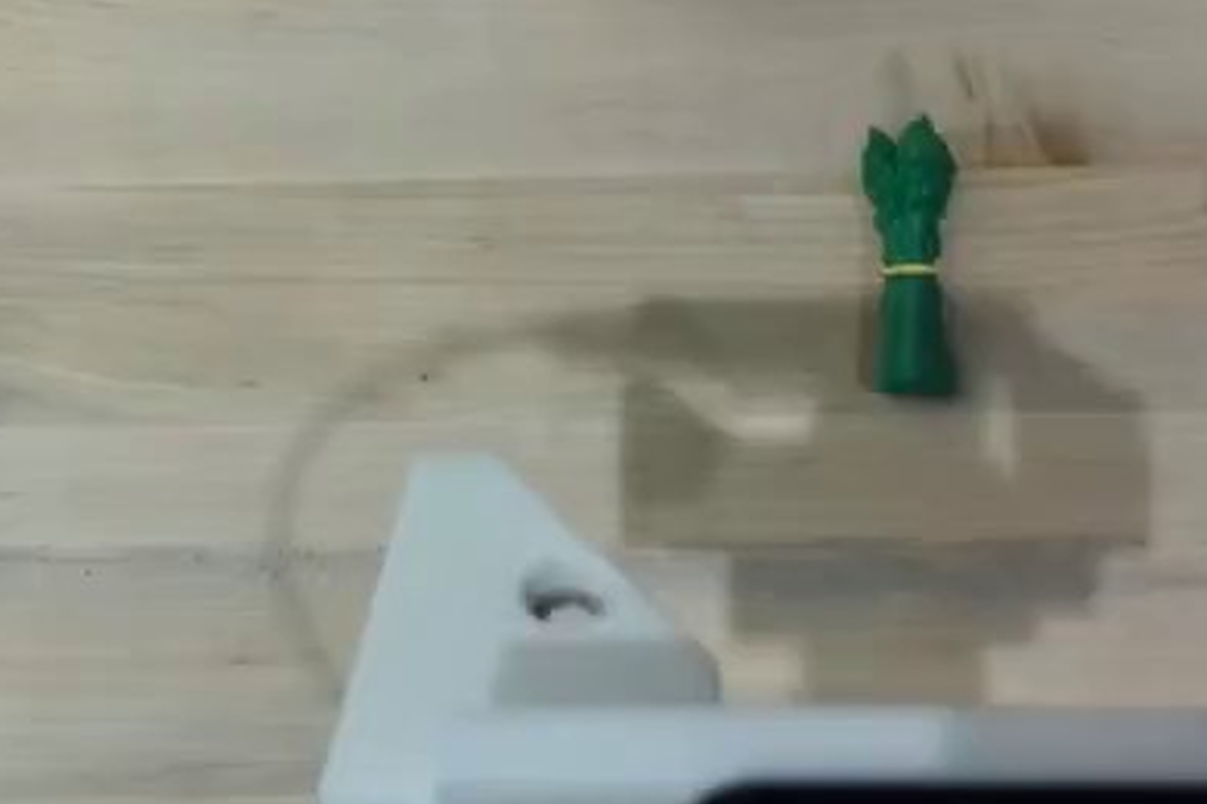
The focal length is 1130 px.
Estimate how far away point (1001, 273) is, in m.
0.417
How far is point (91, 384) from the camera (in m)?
0.429
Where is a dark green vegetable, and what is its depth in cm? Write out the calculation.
Position in the image: (905, 258)
Endpoints: (906, 122), (914, 397)
Span in pixels = sqrt((914 - 906)^2 + (397 - 122)^2) = 275 px
Real span ≈ 9.7 cm
Depth = focal length * real span / span in pixels = 1130 * 9.7 / 275 = 39.9 cm
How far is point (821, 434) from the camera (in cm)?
41.6
